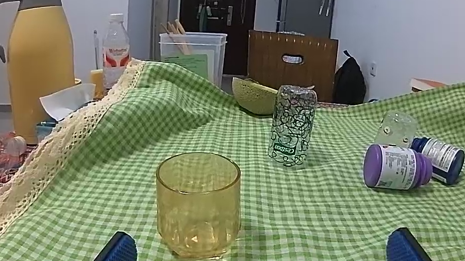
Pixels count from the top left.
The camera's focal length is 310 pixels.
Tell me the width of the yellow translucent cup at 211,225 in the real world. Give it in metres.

Around 0.073 metres

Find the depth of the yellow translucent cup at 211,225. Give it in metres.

Around 0.262 metres

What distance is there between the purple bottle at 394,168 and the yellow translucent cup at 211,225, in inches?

Around 11.0 inches

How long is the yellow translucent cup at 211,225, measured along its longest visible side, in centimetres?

Around 10.5 centimetres

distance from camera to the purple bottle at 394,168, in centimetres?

Around 41.3 centimetres

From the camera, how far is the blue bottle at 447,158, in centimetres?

Around 44.9 centimetres

